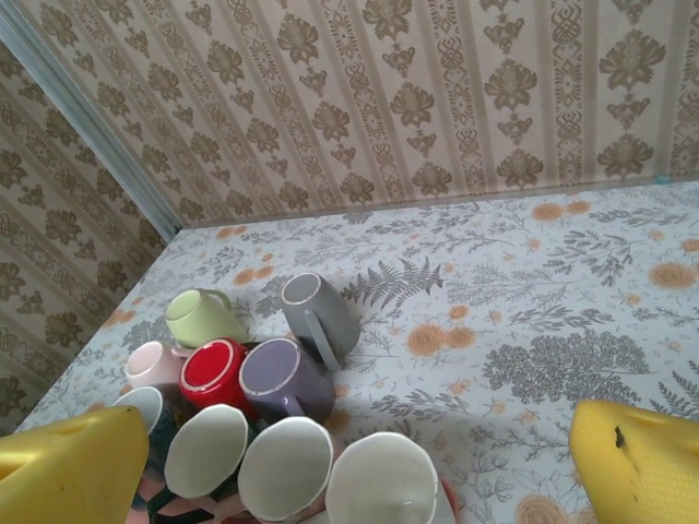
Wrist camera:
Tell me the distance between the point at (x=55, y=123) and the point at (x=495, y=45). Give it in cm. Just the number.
79
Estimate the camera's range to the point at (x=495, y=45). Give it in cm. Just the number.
55
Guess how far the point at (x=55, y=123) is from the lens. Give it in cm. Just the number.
80
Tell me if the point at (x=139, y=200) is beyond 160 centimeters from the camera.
no
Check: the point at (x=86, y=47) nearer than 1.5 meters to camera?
yes
